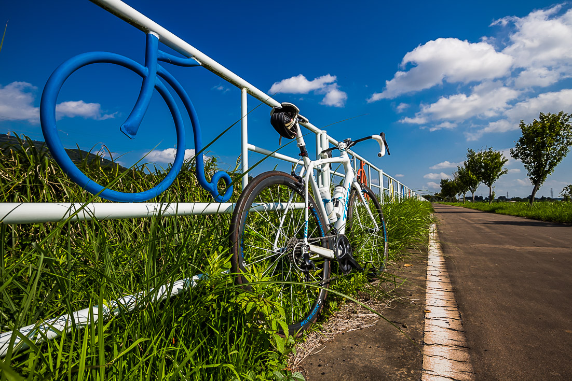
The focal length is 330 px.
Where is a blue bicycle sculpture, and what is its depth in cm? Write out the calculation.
Pixel: (133, 121)
Endpoints: (50, 76), (230, 180)
Size in pixels = √((230 - 50)² + (180 - 76)²) = 208 px
Physical size ≈ 68.1 cm
Depth = focal length × physical size / size in pixels = 330 × 68.1 / 208 = 108.0 cm
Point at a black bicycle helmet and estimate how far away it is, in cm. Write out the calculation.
Pixel: (285, 119)
Endpoints: (282, 102), (287, 138)
Size in pixels = √((287 - 282)² + (138 - 102)²) = 36 px
Physical size ≈ 19.4 cm
Depth = focal length × physical size / size in pixels = 330 × 19.4 / 36 = 177.8 cm
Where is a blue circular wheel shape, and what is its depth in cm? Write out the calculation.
Pixel: (57, 143)
Endpoints: (55, 69), (161, 193)
Size in pixels = √((161 - 55)² + (193 - 69)²) = 163 px
Physical size ≈ 47.5 cm
Depth = focal length × physical size / size in pixels = 330 × 47.5 / 163 = 96.2 cm
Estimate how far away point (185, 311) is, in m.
1.049
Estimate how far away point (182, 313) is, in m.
1.029
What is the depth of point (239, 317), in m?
1.135
